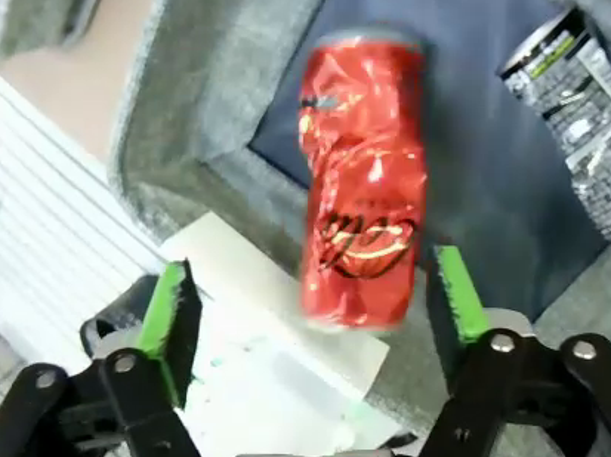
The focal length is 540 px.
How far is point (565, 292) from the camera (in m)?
0.28
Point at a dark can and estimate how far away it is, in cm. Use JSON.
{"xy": [595, 145], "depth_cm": 21.2}
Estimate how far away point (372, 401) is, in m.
0.24
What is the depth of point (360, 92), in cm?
22.4
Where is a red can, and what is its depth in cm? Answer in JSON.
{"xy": [363, 182], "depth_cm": 21.7}
